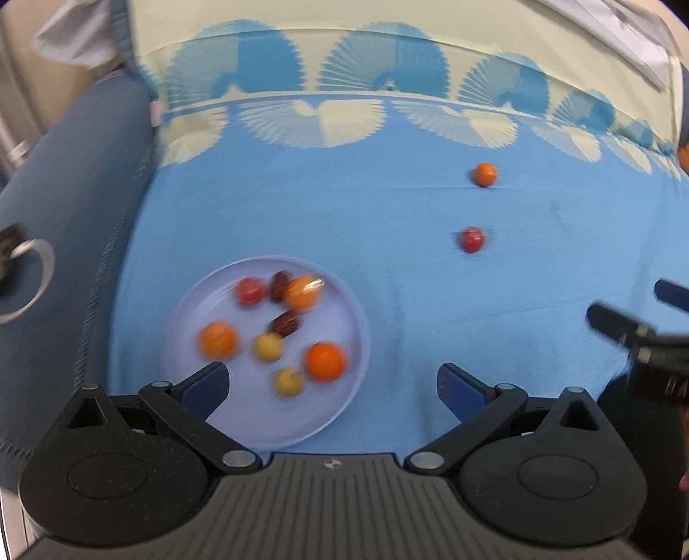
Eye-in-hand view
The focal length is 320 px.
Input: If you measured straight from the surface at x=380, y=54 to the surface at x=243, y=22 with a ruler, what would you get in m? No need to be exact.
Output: 0.26 m
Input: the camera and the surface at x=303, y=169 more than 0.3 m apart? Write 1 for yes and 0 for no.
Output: 1
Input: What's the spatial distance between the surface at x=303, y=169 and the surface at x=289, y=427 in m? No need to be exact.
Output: 0.35 m
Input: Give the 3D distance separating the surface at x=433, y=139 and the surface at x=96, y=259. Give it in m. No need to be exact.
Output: 0.54 m
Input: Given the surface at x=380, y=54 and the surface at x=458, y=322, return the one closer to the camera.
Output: The surface at x=458, y=322
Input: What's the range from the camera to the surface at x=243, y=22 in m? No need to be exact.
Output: 0.40 m
